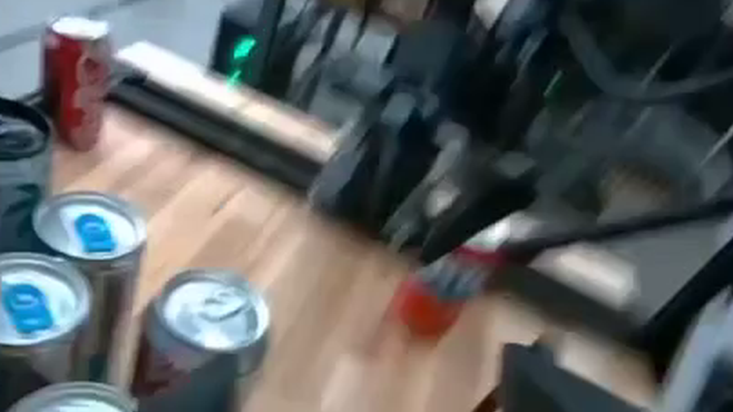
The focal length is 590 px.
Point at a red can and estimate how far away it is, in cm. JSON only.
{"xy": [77, 40], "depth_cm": 55.1}
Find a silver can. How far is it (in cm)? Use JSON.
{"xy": [20, 294], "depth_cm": 24.3}
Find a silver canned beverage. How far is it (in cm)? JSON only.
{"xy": [87, 225], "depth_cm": 28.6}
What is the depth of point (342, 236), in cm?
66.5
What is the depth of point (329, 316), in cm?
56.3
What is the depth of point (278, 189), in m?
0.699
